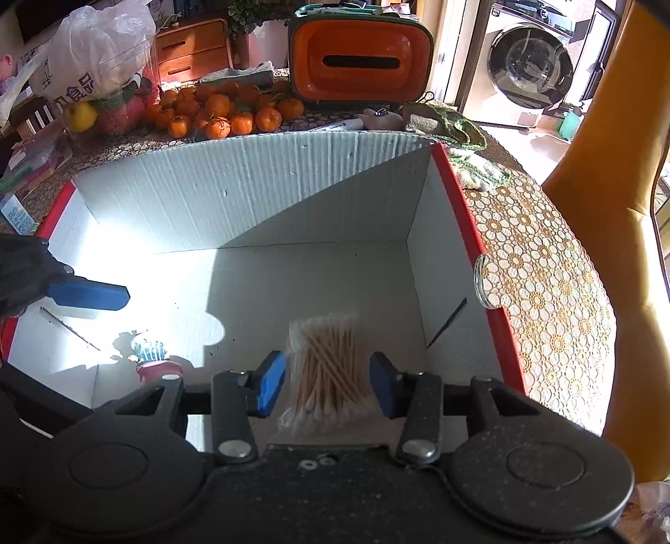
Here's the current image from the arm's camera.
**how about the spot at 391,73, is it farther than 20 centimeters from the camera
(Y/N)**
Y

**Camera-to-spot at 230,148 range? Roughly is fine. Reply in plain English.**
About 18 centimeters from the camera.

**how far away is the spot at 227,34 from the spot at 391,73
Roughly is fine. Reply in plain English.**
It's about 125 centimeters.

